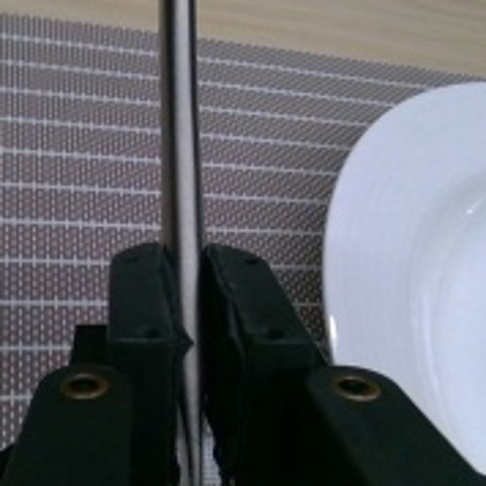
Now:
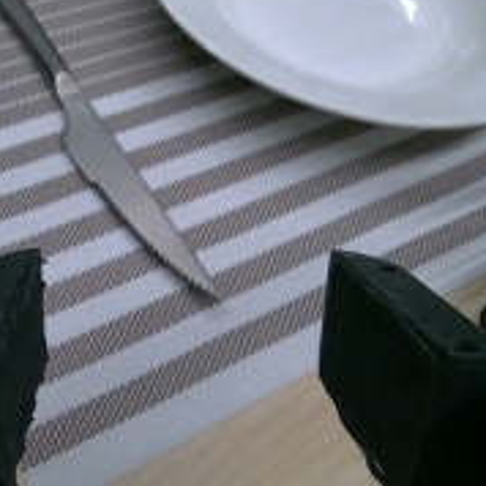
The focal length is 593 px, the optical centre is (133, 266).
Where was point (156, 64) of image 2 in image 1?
hidden
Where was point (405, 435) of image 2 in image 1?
on the gripper
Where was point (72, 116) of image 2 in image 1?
hidden
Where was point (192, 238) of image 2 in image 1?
out of view
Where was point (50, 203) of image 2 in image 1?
out of view
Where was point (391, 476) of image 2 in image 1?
on the gripper
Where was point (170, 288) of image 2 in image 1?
out of view
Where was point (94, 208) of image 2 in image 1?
out of view
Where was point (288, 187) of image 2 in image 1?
out of view
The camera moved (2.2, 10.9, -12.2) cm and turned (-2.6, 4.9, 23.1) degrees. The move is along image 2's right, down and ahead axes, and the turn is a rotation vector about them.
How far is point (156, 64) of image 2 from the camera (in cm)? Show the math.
In image 1: hidden, so can't triangulate
Depth by eye ≈ 28.5 cm
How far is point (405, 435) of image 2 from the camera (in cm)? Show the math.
In image 1: it moves with the camera, so can't triangulate
Depth by eye ≈ 7.7 cm
